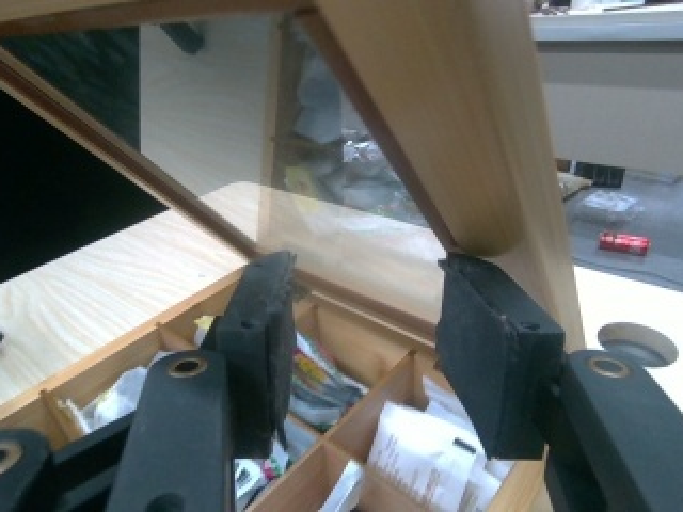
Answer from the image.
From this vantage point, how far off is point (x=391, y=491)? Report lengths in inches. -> about 7.1 inches
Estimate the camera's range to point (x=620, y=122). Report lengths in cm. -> about 132.1 centimetres
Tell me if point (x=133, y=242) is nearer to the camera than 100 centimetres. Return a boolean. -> true
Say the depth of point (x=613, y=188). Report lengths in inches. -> about 74.5 inches
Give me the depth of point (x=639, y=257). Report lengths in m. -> about 1.514 metres
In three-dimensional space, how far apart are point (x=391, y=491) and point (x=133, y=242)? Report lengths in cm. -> about 46.3 centimetres
